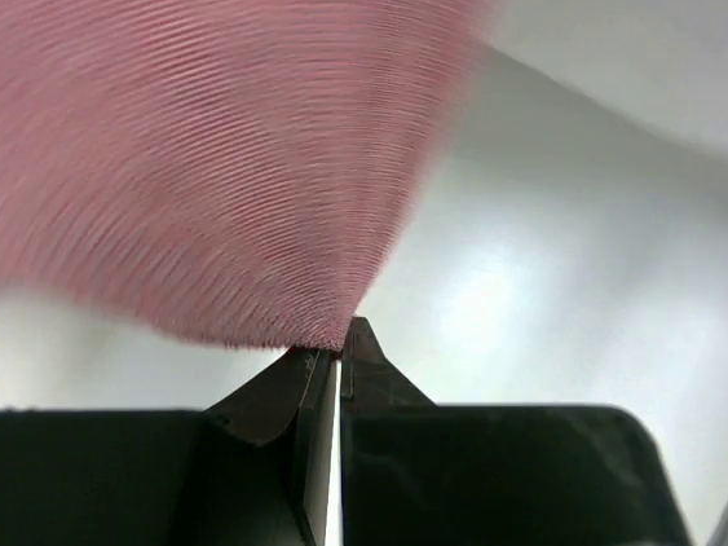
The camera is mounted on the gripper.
**Question:** Where along the depth axis is point <274, 419>, counting from the camera? No need to be exact.
**Answer:** 0.08 metres or so.

**Question:** What depth would a depth sensor at the camera report for point <365, 447>? No need to be exact.
**Answer:** That's 0.04 metres.

**Question:** What distance is point <542, 126> from the camera at? No need to be exact.
**Answer:** It's roughly 0.30 metres from the lens.

**Question:** Point <274, 419> is how far from point <48, 128>? No need to be exact.
**Answer:** The distance is about 0.13 metres.

